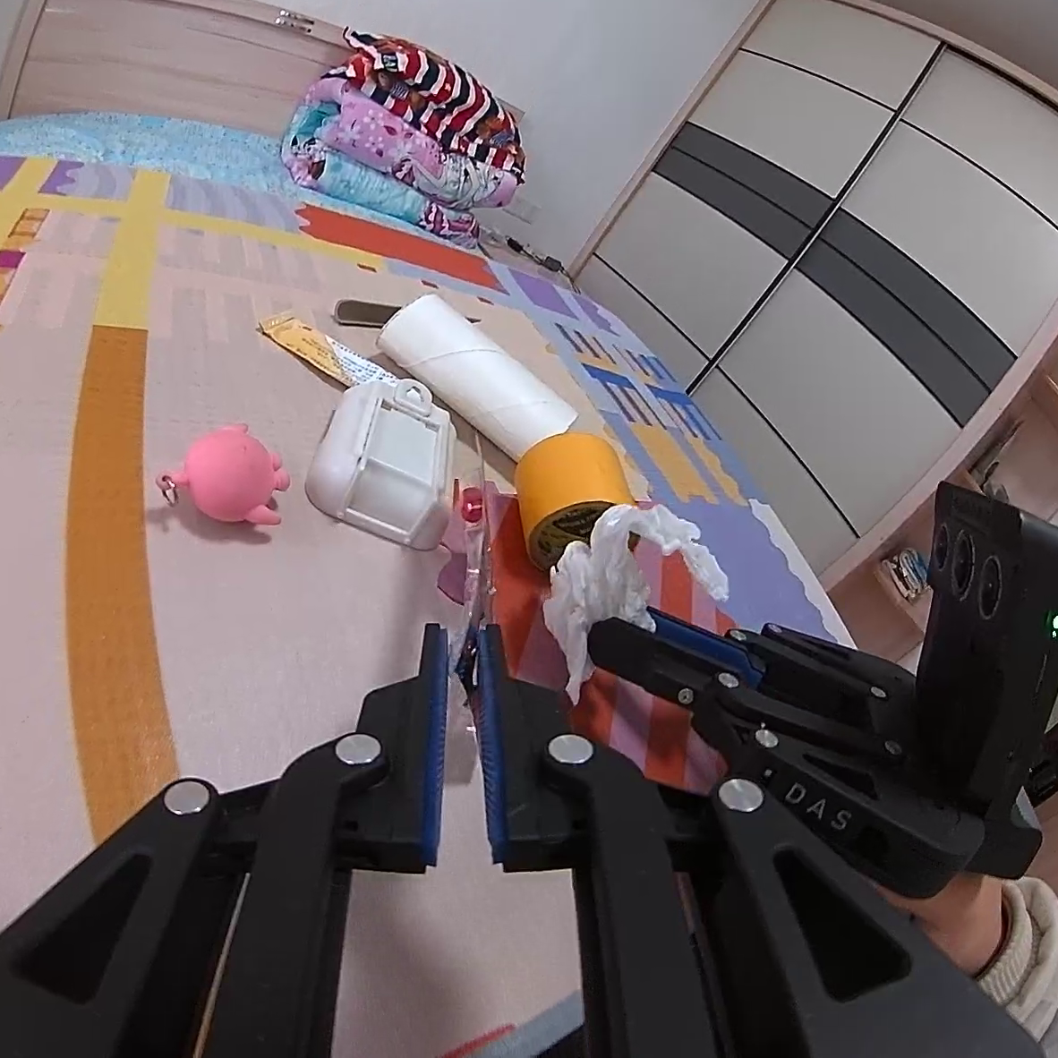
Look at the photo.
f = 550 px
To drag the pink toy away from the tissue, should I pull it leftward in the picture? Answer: yes
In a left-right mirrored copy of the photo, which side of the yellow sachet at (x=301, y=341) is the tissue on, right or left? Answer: left
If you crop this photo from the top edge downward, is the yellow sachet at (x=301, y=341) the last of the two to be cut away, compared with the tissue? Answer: no
